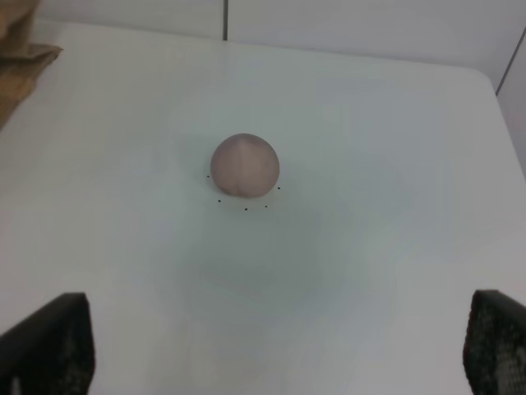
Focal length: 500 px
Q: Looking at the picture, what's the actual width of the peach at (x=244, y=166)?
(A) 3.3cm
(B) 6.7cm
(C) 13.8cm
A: (B) 6.7cm
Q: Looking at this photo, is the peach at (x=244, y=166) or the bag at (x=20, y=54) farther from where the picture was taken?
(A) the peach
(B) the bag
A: (B) the bag
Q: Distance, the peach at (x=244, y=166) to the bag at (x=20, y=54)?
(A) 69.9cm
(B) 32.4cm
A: (B) 32.4cm
